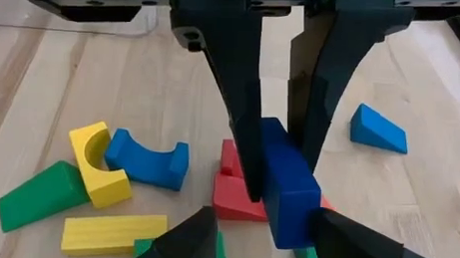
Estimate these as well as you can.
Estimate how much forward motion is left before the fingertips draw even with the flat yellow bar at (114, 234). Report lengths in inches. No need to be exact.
4 inches
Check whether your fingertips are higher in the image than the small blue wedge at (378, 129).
no
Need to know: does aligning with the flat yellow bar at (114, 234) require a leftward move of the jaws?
yes
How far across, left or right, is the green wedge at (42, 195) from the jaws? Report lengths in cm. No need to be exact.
16 centimeters to the left
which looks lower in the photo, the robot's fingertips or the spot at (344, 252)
the spot at (344, 252)
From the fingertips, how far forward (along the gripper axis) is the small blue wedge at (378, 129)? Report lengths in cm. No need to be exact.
21 centimeters
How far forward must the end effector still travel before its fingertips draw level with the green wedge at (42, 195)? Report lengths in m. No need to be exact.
0.12 meters
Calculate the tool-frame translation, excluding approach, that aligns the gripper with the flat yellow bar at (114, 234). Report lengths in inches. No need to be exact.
4 inches to the left and 3 inches down
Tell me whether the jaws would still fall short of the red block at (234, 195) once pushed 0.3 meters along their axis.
no
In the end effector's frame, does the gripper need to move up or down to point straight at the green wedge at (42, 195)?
down
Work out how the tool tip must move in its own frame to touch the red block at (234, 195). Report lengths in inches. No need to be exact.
1 inch to the left, 2 inches down and 5 inches forward
